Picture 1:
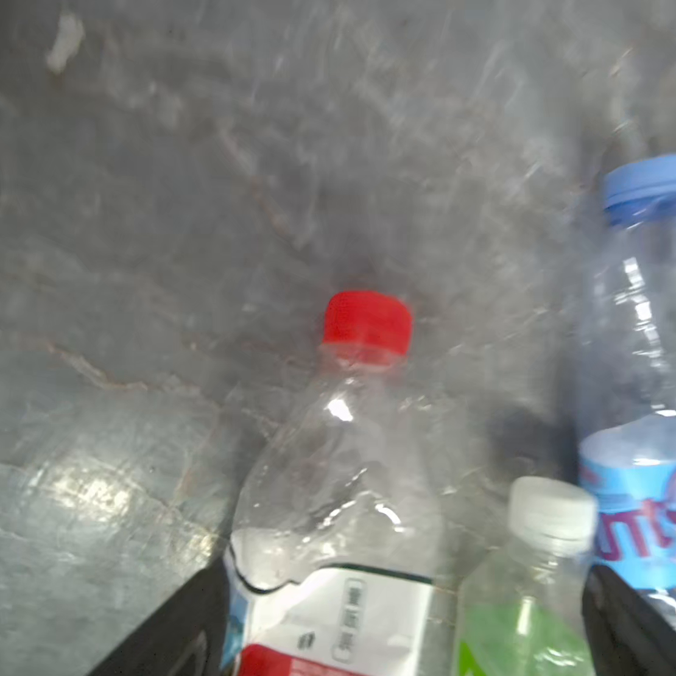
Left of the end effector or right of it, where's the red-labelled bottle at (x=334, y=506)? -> left
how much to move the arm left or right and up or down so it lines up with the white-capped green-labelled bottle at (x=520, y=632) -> right 4.9 centimeters, down 6.9 centimeters
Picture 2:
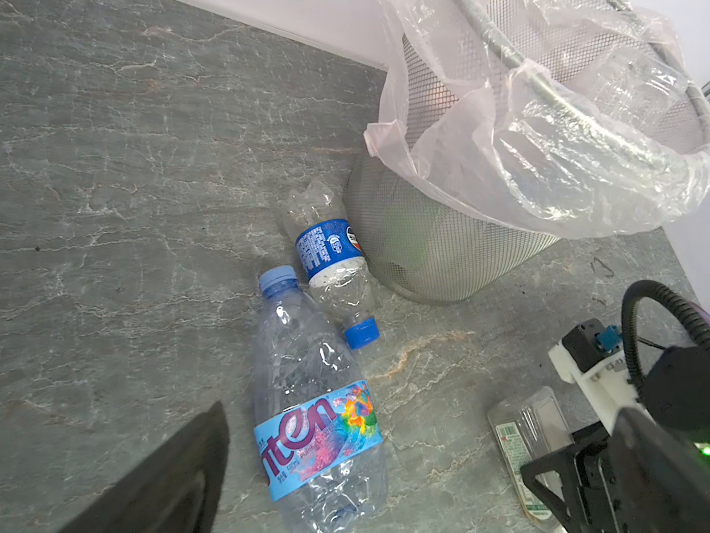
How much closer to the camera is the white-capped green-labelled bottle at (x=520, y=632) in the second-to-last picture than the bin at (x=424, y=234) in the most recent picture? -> 19.2 centimeters
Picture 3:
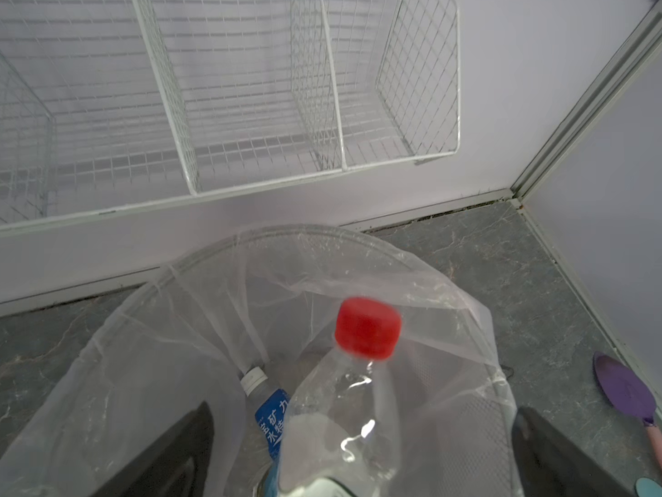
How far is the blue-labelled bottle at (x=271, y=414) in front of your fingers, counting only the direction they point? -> around 18.4 centimeters
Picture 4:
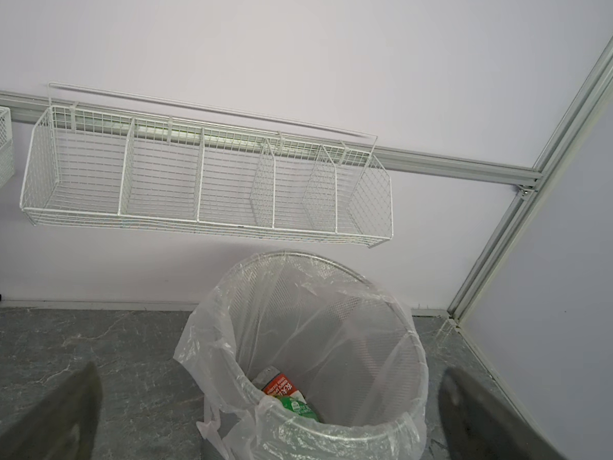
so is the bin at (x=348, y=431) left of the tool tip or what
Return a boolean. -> false
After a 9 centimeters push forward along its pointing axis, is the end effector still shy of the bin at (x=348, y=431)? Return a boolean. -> true
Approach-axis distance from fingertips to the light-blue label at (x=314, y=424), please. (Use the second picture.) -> around 13.4 centimeters
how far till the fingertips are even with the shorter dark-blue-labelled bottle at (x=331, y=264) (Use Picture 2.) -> around 23.9 centimeters
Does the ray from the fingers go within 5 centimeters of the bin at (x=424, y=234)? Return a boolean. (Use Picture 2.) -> false
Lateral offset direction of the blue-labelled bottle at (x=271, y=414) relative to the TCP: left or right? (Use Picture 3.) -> left
